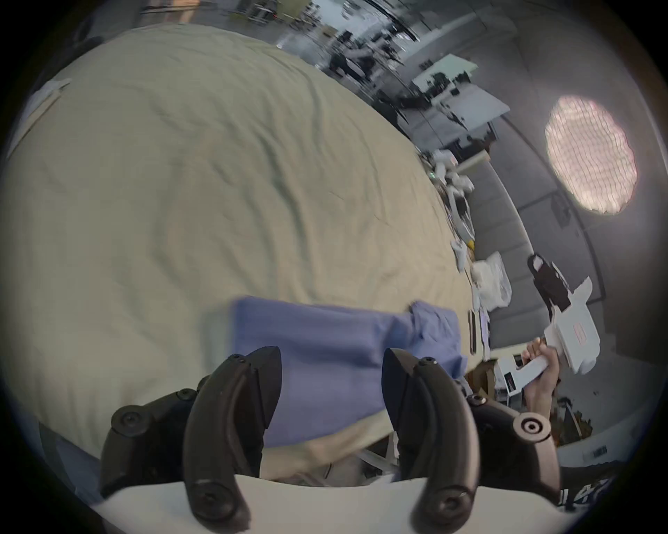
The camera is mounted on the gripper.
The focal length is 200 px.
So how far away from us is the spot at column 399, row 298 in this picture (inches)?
Roughly 13.1 inches
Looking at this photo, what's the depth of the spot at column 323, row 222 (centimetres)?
Roughly 26.8 centimetres
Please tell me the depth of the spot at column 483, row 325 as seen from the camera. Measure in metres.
Roughly 0.720 metres
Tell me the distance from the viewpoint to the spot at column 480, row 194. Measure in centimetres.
Roughly 93.4 centimetres
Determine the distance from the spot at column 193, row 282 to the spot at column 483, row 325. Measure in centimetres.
Roughly 103.3 centimetres
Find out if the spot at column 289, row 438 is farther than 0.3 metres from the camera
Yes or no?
No
